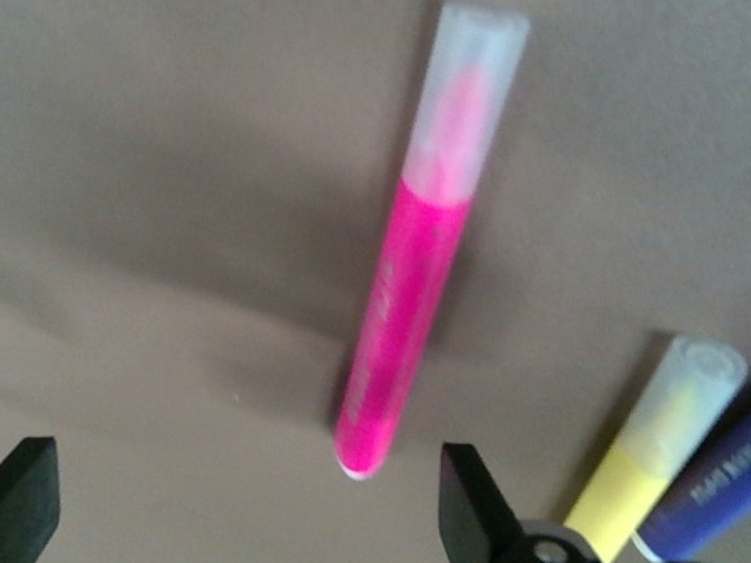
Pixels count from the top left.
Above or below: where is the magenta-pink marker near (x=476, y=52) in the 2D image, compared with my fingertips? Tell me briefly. In the 2D image, the magenta-pink marker near (x=476, y=52) is above the fingertips.
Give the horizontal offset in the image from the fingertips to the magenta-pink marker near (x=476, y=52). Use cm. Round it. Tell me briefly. Just about 4 centimeters to the right.
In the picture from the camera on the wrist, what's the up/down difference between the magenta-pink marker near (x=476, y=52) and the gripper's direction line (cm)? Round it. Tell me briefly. Target offset 10 centimeters up.
